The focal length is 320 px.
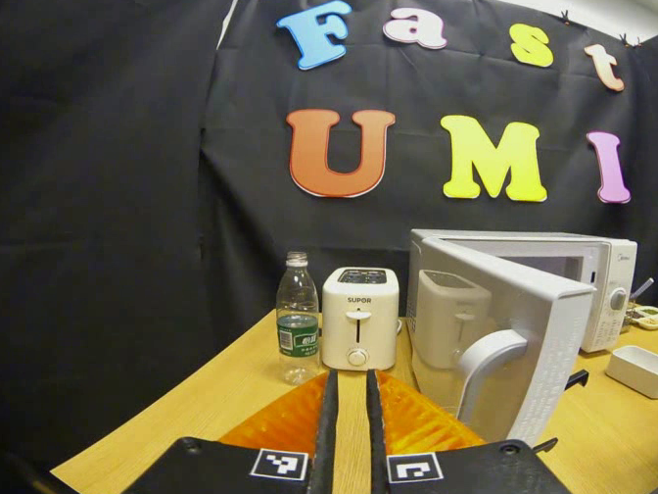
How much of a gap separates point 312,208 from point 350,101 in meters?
0.379

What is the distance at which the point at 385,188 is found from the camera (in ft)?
2.728

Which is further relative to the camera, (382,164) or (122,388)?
(382,164)

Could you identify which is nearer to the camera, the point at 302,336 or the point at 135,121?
the point at 302,336

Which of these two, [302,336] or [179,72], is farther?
[179,72]

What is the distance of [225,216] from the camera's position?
83.2 centimetres

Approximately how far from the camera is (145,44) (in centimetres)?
54.1

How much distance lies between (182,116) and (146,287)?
1.659ft

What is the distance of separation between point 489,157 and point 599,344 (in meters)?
0.660

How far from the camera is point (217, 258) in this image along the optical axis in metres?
0.841

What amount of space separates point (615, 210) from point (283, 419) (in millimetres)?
1186

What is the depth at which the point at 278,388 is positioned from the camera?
1.302 feet

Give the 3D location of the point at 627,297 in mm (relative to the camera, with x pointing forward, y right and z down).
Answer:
(356, 519, 112)

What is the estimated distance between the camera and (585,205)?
738mm

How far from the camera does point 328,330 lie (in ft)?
1.522

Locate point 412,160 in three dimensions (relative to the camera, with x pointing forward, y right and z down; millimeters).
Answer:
(822, 231, -276)

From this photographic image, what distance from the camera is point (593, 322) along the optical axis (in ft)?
1.266
